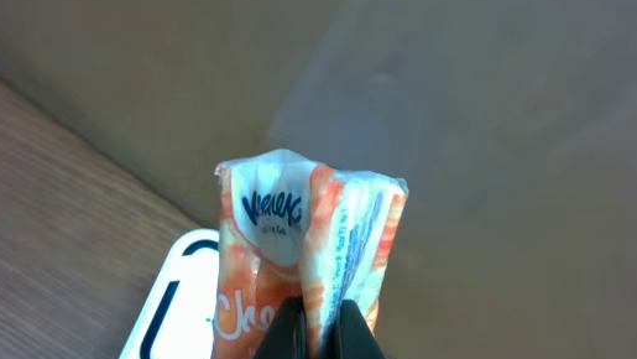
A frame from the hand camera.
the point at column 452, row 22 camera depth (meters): 0.205
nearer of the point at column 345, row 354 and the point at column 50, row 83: point at column 345, row 354
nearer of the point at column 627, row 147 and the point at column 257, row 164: point at column 257, row 164
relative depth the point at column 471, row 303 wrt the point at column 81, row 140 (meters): -0.064
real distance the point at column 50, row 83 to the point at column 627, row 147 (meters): 0.437
